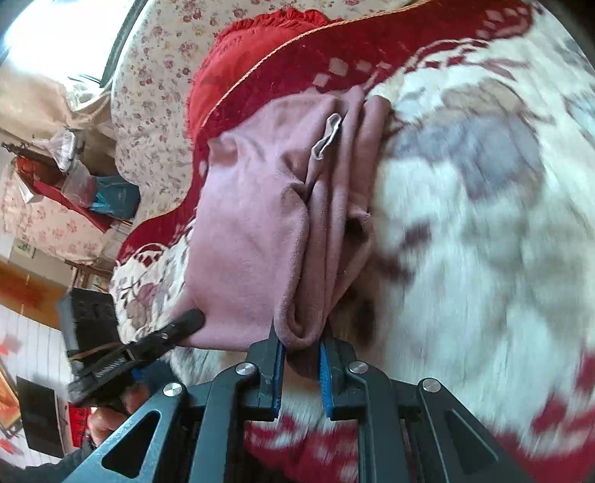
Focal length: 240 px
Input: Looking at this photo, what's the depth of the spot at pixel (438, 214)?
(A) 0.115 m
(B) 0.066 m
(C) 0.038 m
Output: (A) 0.115 m
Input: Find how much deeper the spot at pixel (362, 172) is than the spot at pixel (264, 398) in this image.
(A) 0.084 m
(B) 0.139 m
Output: (A) 0.084 m
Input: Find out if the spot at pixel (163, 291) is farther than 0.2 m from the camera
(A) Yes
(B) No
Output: (A) Yes
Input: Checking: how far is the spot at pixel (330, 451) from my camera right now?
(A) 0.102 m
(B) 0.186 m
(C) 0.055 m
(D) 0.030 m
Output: (A) 0.102 m
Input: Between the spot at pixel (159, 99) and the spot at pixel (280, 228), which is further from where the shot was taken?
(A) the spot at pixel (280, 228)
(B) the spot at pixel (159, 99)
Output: (B) the spot at pixel (159, 99)
